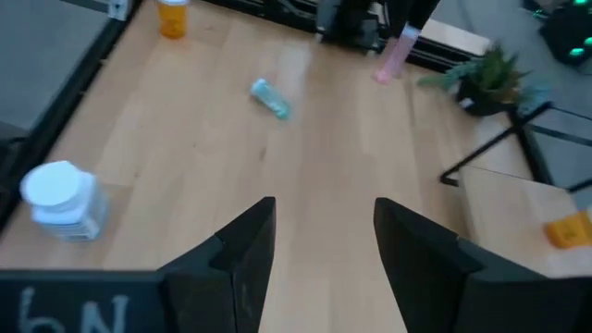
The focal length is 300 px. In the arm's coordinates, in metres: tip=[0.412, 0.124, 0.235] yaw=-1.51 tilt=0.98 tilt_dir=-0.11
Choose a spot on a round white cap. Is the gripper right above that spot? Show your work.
Round white cap: at (50, 184)
Going straight down, the gripper lands at: (247, 312)
Gap right in the picture ≈ -0.175 m
Gap up in the picture ≈ 0.073 m
Picture right, in the arm's axes = (cos(yaw), sin(yaw)) = (cos(-1.51), sin(-1.51)) = (0.061, -0.998)
Picture up, in the arm's axes = (-sin(yaw), cos(yaw)) = (0.998, 0.061)
Move = gap right · picture right + gap up · picture up = -0.175 · (0.061, -0.998) + 0.073 · (0.998, 0.061) = (0.062, 0.179) m
Goal = tip + move = (0.412, 0.124) + (0.062, 0.179) = (0.474, 0.303) m
Distance to move = √(0.062² + 0.179²) = 0.189 m
Lined up (within 0.02 m)? 0.189 ≥ 0.02, so no
